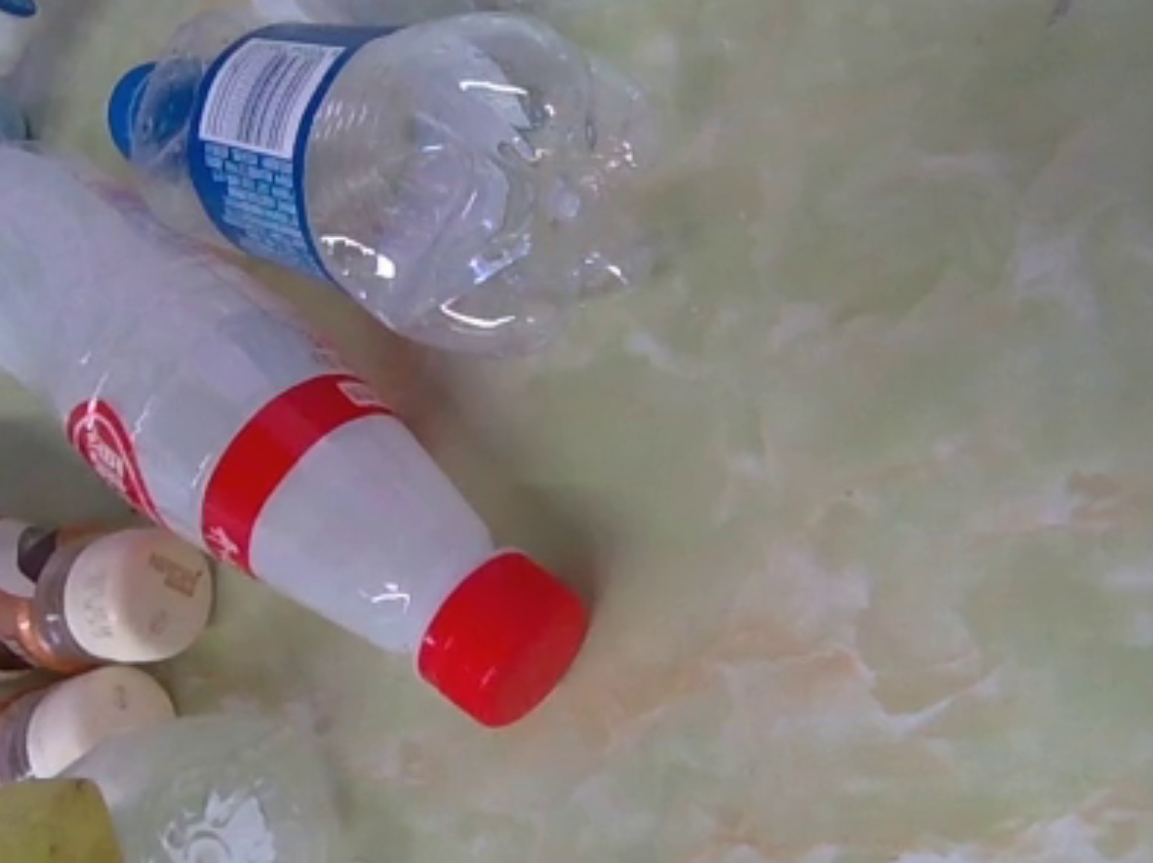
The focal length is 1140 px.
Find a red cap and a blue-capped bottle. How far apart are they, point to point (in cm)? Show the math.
Red cap: at (504, 639), depth ≈ 21.0 cm
Blue-capped bottle: at (437, 168), depth ≈ 20.1 cm
Offset across the image ≈ 8.6 cm
Depth offset = 21.0 - 20.1 = 0.9 cm
Straight-line distance = √(offset across the image² + depth offset²) = √(8.6² + 0.9²) = 8.6 cm
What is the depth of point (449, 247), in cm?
20.4
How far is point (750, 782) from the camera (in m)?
0.206
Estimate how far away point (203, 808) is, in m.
0.240
